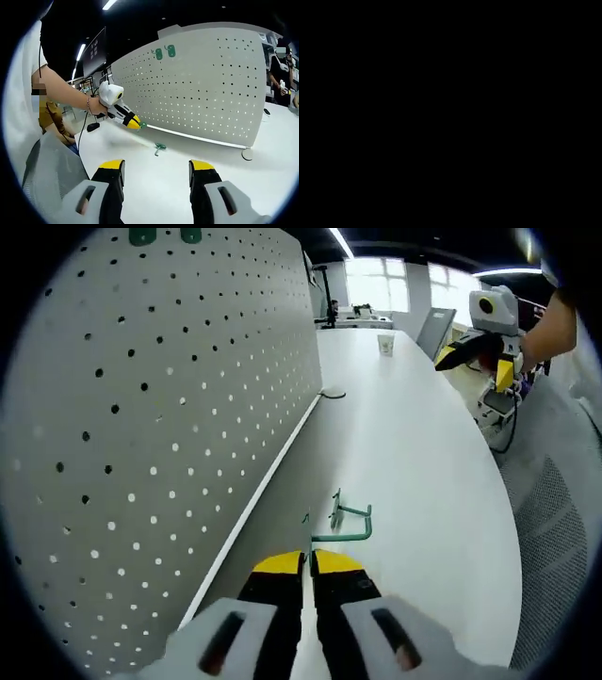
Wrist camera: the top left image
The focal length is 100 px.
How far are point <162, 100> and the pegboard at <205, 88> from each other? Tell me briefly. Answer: About 17.4 cm.
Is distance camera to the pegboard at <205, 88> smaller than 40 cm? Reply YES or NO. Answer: YES
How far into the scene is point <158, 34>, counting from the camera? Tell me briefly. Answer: The depth is 234.7 cm.
